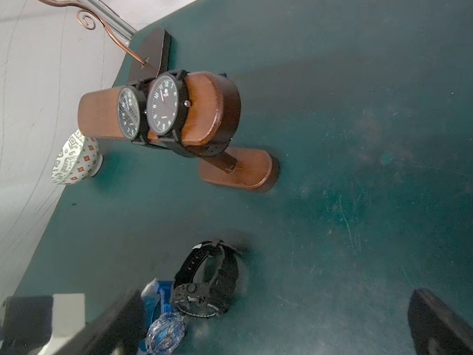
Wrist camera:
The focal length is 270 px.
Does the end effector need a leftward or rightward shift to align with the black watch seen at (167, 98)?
left
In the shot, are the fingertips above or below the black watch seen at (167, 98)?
below
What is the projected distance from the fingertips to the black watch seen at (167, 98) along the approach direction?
0.125 m
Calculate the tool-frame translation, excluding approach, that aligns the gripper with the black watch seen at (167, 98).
left by 0.076 m; up by 0.033 m
